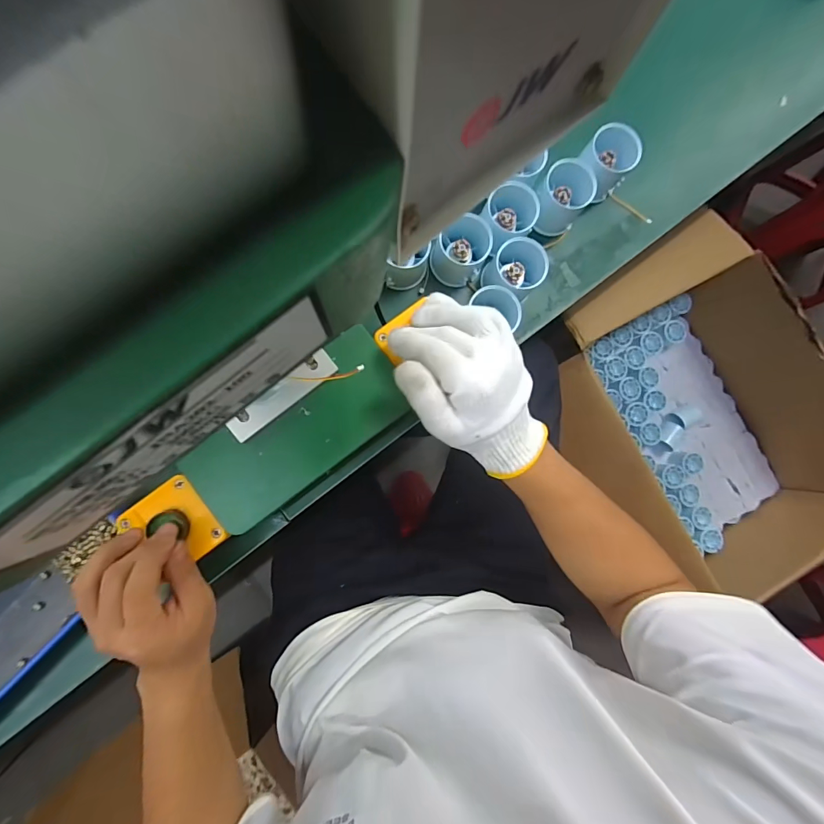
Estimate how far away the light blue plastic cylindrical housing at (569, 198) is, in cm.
41.4
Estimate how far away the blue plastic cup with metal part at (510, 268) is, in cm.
40.9
